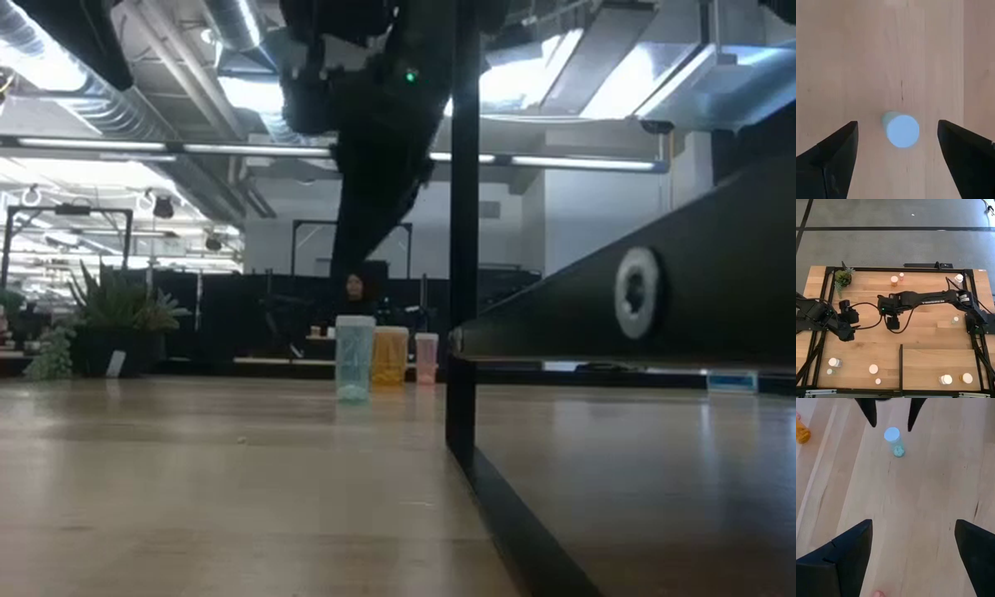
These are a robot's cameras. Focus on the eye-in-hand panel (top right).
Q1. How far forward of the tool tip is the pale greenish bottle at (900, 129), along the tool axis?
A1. 3.1 centimeters

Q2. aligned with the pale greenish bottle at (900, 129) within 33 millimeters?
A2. Yes

